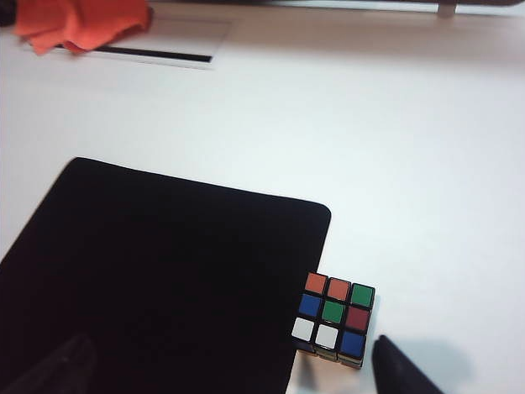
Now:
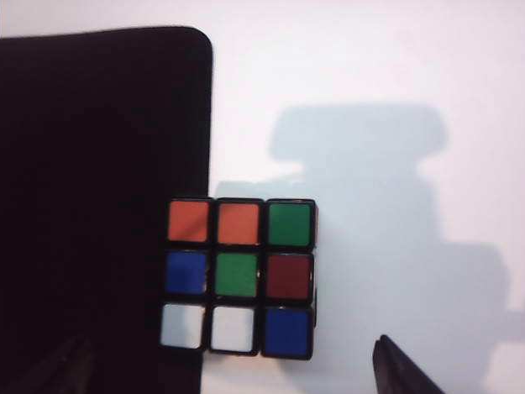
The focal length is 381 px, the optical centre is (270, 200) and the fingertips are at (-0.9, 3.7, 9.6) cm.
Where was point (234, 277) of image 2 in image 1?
[332, 313]
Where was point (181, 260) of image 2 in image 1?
[308, 300]
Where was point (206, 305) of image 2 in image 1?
[316, 322]
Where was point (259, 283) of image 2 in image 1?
[343, 318]
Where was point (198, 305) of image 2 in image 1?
[312, 321]
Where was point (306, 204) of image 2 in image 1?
[370, 288]
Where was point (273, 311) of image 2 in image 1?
[347, 332]
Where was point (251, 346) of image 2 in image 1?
[334, 346]
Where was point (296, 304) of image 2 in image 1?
[359, 332]
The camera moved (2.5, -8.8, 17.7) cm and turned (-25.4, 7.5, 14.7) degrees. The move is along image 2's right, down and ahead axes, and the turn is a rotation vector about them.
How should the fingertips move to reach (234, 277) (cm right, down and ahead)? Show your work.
In image 1: (332, 313)
Lens distortion: small
Without the rotation = (332, 313) rotated by (25.4, -7.5, -14.7) degrees = (285, 129)
Parallax in y = 129 - 277 = -148 px
Pixels from centre = 129 - 200 = -71 px
Depth = (focal length * move down - pixels from centre * move ahead) / parallax = (381 * (-8.8) - (-71) * 17.7) / (-148) = (-3352.8 - (-1256.7)) / (-148) = -2096.1 / (-148) = 14.2 cm
Right of the camera = (x - centre x) * depth / focal length = (234 - 270) * 14.2 / 381 = -1.3 cm
Down from the camera = (y - centre y) * depth / focal length = (277 - 200) * 14.2 / 381 = 2.9 cm
Offset = (right, down, depth) - fingertips = (-1.3, 2.9, 14.2) - (-0.9, 3.7, 9.6) = (-0.4, -0.8, 4.6) cm
Is that point where the fingertips would close? no
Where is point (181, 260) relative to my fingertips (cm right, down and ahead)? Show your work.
In image 1: (308, 300)
Lens distortion: small
Without the rotation = (308, 300) rotated by (25.4, -7.5, -14.7) degrees = (260, 123)
Parallax in y = 123 - 260 = -137 px
Pixels from centre = 123 - 200 = -77 px
Depth = (focal length * move down - pixels from centre * move ahead) / parallax = (381 * (-8.8) - (-77) * 17.7) / (-137) = (-3352.8 - (-1362.9)) / (-137) = -1989.9 / (-137) = 14.5 cm
Right of the camera = (x - centre x) * depth / focal length = (181 - 270) * 14.5 / 381 = -3.4 cm
Down from the camera = (y - centre y) * depth / focal length = (260 - 200) * 14.5 / 381 = 2.3 cm
Offset = (right, down, depth) - fingertips = (-3.4, 2.3, 14.5) - (-0.9, 3.7, 9.6) = (-2.5, -1.4, 4.9) cm
Is that point where the fingertips would close? no
